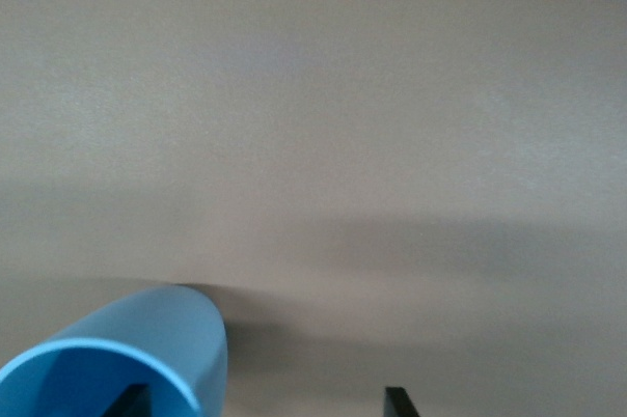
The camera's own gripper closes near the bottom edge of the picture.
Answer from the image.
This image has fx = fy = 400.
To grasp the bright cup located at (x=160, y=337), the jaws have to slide left.
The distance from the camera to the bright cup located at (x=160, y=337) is 14 cm.
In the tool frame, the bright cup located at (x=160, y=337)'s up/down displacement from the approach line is 3 cm up.
